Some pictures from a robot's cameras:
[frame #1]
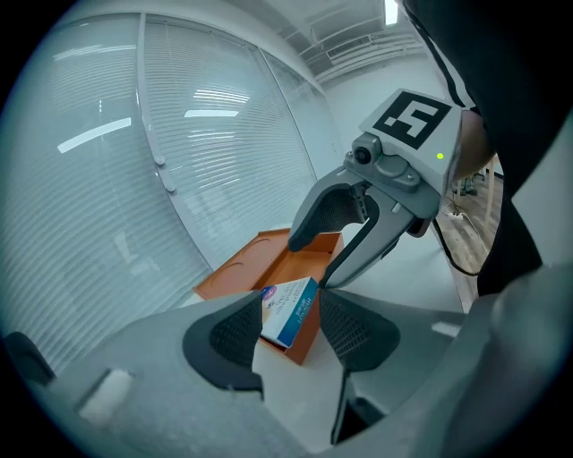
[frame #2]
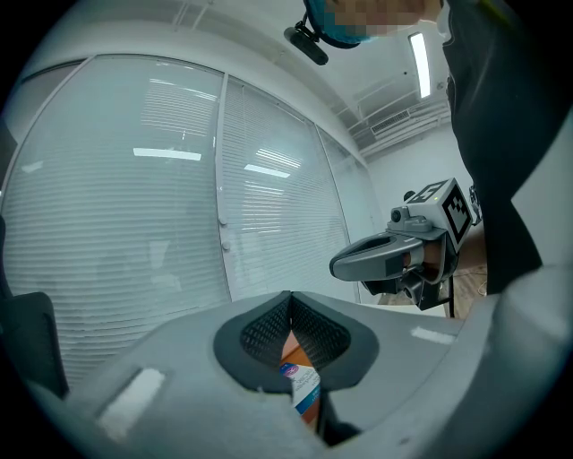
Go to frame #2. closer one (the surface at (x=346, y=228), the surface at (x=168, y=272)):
The surface at (x=168, y=272)
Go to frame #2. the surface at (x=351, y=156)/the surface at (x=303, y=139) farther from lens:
The surface at (x=351, y=156)
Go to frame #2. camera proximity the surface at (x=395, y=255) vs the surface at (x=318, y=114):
The surface at (x=395, y=255)
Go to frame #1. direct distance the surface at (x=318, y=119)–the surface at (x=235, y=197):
1701 millimeters
